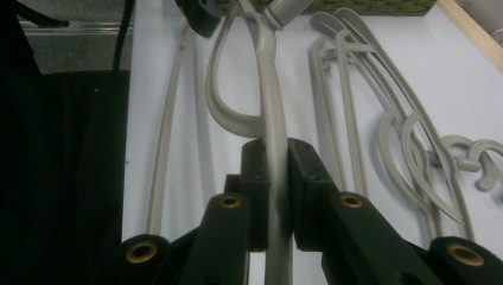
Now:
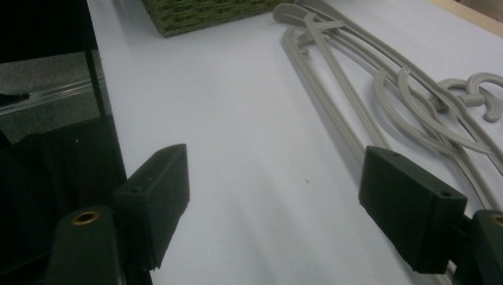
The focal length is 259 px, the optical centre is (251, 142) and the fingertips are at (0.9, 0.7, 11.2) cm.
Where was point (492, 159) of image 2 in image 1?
[460, 229]
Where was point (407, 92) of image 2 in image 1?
[408, 138]
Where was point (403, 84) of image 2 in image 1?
[407, 129]
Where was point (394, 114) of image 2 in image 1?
[387, 156]
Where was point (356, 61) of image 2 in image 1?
[375, 91]
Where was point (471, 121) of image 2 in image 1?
[456, 186]
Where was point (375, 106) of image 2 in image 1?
[374, 141]
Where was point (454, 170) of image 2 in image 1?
[424, 226]
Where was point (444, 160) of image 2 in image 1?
[418, 214]
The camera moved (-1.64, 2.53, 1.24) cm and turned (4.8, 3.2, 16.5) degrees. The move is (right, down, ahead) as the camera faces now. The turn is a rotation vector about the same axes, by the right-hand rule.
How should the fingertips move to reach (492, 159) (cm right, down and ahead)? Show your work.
In image 1: (460, 229)
Lens distortion: small
With the camera's turn undone = (460, 229) rotated by (-4.8, -3.2, -16.5) degrees = (460, 189)
Parallax in x = 460 − 492 = -32 px
Pixels from centre = 460 − 251 = 209 px
Depth = (focal length × move right − pixels from centre × move ahead) / parallax = (259 × (-1.64) − 209 × 1.24) / (-32) = (-424.76 − 259.16) / (-32) = -683.92 / (-32) = 21.4 cm
Right of the camera ≈ 20.2 cm
Down from the camera ≈ 1.5 cm
Offset = (right, down, depth) − fingertips = (20.2, 1.5, 21.4) − (0.9, 0.7, 11.2) = (19.3, 0.8, 10.2) cm
Between the fingers? no
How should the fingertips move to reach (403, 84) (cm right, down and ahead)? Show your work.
In image 1: (407, 129)
Lens distortion: small
With the camera's turn undone = (407, 129) rotated by (-4.8, -3.2, -16.5) degrees = (380, 110)
Parallax in y = 110 − 84 = 26 px
Pixels from centre = 110 − 142 = -32 px
Depth = (focal length × move down − pixels from centre × move ahead) / parallax = (259 × 2.53 − (-32) × 1.24) / 26 = (655.27 − (-39.68)) / 26 = 694.95 / 26 = 26.7 cm
Right of the camera ≈ 15.9 cm
Down from the camera ≈ -6.0 cm
Offset = (right, down, depth) − fingertips = (15.9, -6.0, 26.7) − (0.9, 0.7, 11.2) = (15.0, -6.7, 15.5) cm
Between the fingers? no
